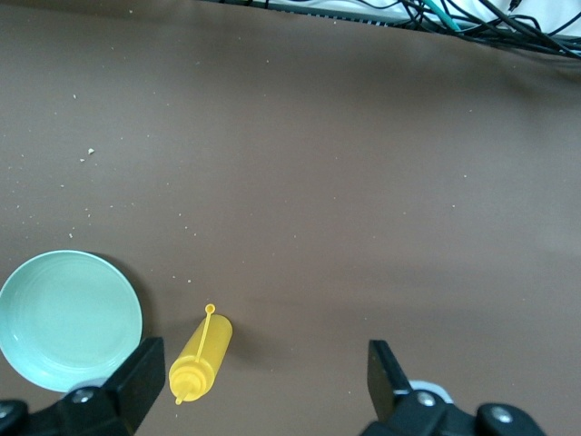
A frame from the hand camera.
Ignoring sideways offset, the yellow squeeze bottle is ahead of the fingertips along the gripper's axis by 19.9cm.
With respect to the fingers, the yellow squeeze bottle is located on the left.
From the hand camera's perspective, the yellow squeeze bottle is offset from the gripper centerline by 12.3cm down.
